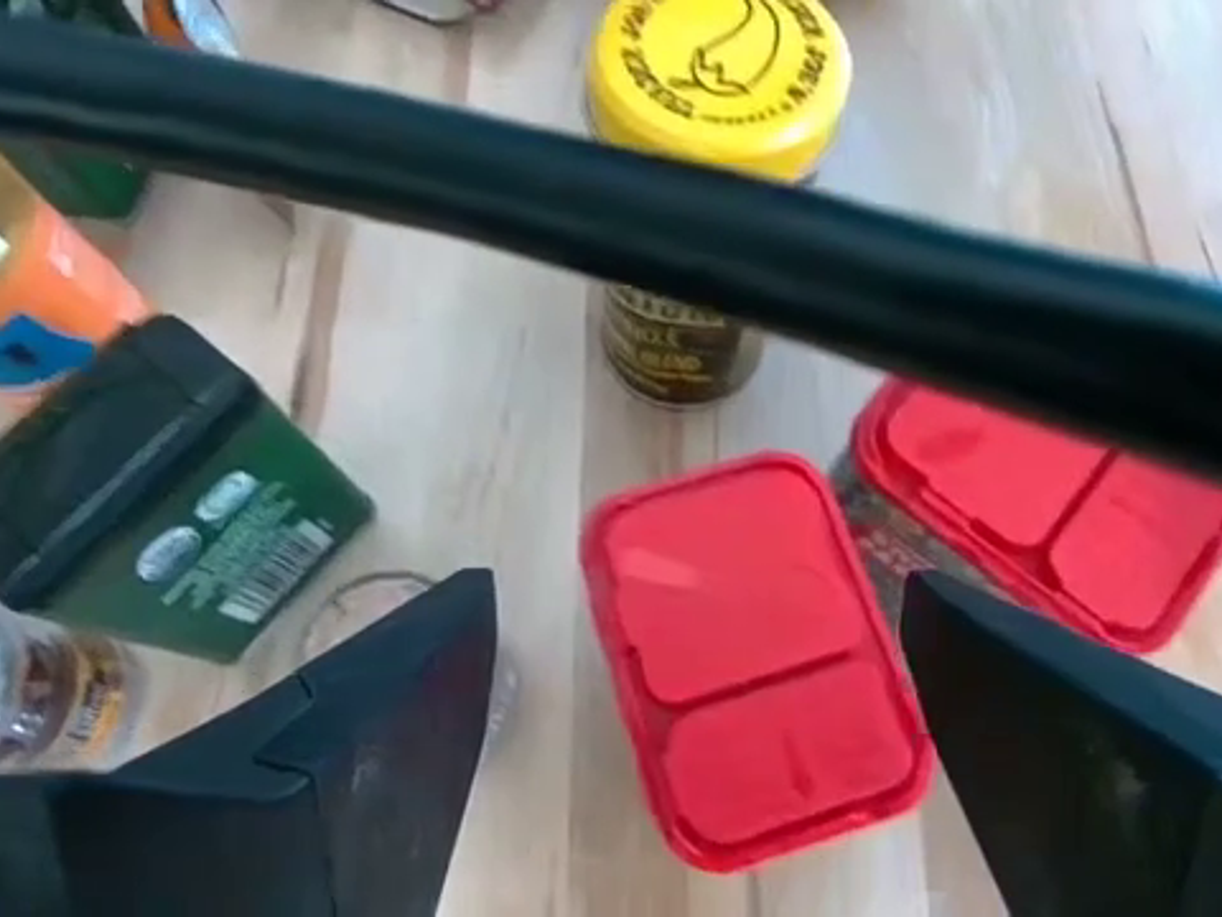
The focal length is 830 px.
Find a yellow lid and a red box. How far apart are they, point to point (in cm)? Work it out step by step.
Yellow lid: pixel (716, 72), depth ≈ 14.7 cm
Red box: pixel (772, 717), depth ≈ 13.5 cm
Difference across the image ≈ 11.2 cm
Depth difference = 14.7 − 13.5 = 1.2 cm
Total distance = √(difference across the image² + depth difference²) = √(11.2² + 1.2²) = 11.3 cm
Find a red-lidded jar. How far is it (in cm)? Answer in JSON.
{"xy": [981, 497], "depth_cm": 14.8}
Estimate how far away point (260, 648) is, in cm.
22.0
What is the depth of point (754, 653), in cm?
13.9
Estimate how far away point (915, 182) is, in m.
0.270
